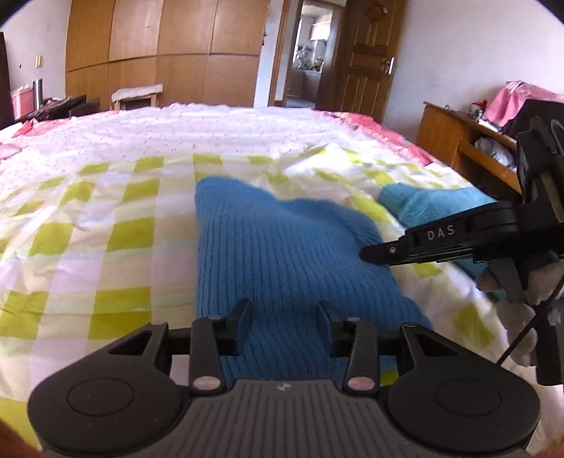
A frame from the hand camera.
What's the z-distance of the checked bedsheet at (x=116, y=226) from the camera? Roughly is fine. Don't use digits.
Twenty-seven centimetres
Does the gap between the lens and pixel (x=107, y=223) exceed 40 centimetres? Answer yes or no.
No
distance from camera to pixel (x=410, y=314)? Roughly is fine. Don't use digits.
Sixteen centimetres
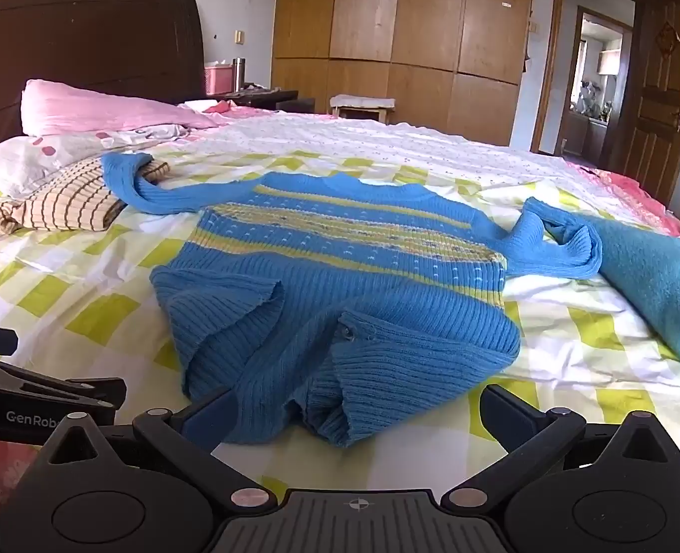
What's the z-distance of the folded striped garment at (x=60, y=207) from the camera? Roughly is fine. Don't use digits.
Forty-one centimetres
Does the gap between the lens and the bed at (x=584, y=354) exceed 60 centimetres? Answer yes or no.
No
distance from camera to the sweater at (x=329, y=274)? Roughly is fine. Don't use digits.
Thirty centimetres
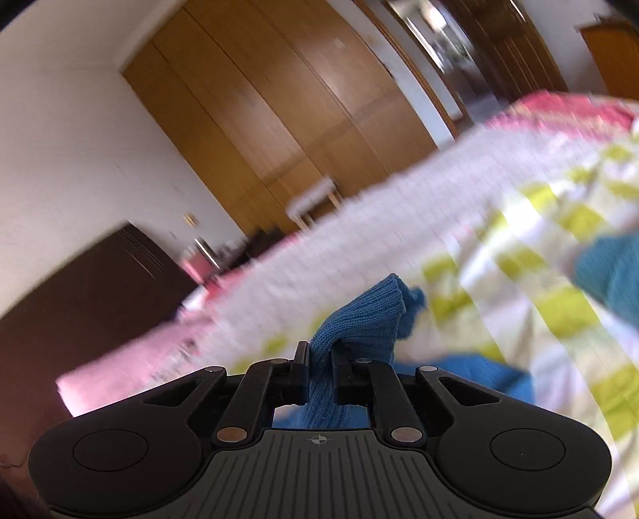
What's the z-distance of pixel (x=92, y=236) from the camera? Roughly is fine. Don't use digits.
One hundred twenty-two centimetres
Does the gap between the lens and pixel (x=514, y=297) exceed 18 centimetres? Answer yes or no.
Yes
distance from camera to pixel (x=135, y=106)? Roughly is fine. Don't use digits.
One hundred eighty-five centimetres
